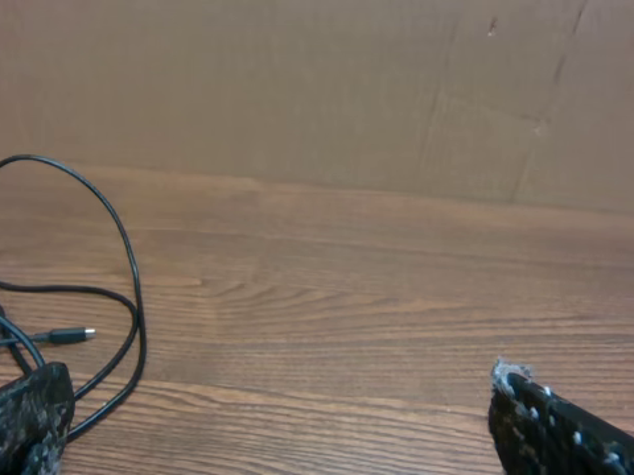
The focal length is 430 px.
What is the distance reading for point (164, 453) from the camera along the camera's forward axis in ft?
0.81

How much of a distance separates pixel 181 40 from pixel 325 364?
44.1 cm

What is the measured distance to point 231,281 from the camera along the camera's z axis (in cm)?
40.0

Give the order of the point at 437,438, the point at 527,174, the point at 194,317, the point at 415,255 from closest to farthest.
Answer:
the point at 437,438
the point at 194,317
the point at 415,255
the point at 527,174

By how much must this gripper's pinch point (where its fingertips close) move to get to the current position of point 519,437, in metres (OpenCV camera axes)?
(0.047, 0.005, -0.008)

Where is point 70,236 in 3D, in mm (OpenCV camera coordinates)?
(-259, -1, 433)

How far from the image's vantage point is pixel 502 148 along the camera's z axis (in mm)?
608

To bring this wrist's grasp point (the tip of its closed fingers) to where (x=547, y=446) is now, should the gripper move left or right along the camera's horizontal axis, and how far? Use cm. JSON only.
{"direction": "right", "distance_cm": 4.9}

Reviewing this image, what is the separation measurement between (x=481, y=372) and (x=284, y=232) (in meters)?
0.25

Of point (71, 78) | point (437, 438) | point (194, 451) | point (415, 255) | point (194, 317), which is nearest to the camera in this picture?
point (194, 451)

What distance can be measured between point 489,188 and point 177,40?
472 millimetres

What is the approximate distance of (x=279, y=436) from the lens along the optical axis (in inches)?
10.50

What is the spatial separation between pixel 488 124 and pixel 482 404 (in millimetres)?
406

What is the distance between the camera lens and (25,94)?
1.825 ft

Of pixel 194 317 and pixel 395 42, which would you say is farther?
pixel 395 42

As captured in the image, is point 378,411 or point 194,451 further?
point 378,411

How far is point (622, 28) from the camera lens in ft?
1.78

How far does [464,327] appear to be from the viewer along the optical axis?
38.2 cm

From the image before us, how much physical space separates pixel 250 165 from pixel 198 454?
43.1 centimetres

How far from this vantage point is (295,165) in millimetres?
613

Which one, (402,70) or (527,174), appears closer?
(402,70)

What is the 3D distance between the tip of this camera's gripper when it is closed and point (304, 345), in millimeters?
249

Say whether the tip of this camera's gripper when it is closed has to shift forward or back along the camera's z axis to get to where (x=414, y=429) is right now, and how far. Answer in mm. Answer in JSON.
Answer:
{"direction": "forward", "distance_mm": 189}

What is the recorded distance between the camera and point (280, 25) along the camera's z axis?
528mm

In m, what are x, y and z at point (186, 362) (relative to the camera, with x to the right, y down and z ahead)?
(-0.096, 0.091, 0.308)

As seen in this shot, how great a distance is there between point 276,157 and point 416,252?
0.803 feet

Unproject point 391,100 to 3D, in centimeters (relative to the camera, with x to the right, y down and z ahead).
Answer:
(9.8, -18.0, 57.4)
